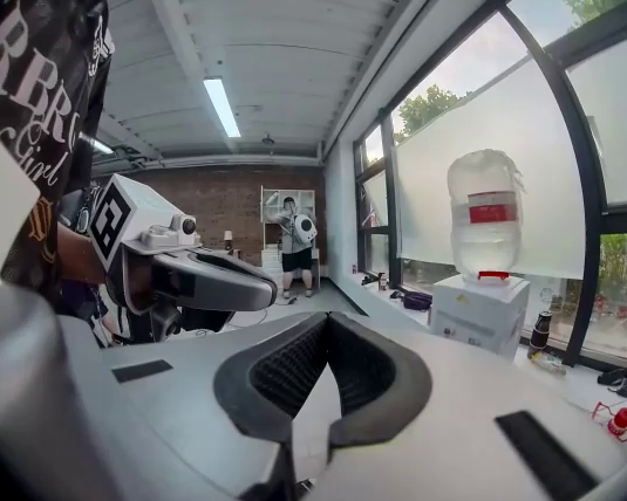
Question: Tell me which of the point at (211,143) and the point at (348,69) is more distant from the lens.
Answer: The point at (211,143)

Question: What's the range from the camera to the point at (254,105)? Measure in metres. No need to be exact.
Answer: Approximately 2.0 m

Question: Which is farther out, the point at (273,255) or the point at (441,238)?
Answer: The point at (273,255)

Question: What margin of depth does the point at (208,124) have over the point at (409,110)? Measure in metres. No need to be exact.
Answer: Approximately 0.9 m

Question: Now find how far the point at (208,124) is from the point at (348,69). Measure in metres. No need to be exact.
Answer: Approximately 2.3 m

